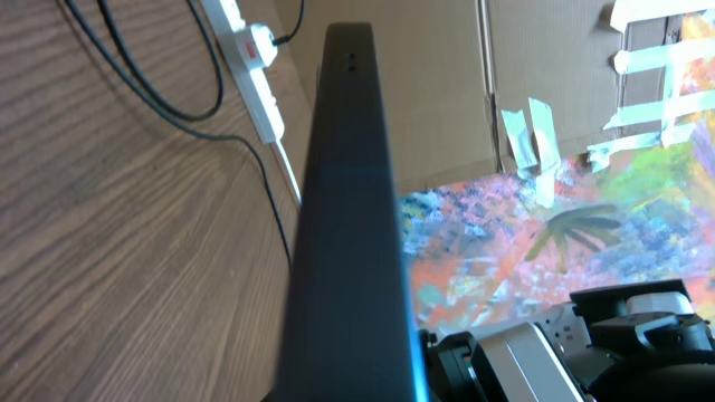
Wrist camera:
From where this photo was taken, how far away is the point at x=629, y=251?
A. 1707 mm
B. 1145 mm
B
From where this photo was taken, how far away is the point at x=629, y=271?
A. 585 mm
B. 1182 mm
B
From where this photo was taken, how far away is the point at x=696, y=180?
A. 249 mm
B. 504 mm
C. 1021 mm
C
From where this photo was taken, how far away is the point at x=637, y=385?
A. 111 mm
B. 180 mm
B
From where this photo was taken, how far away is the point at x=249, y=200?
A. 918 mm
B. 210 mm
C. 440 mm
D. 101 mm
C
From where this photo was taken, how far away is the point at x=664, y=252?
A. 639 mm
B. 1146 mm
B
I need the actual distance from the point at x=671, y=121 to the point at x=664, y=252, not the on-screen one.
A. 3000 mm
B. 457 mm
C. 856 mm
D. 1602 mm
B
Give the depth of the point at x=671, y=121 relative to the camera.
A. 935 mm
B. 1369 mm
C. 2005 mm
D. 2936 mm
A
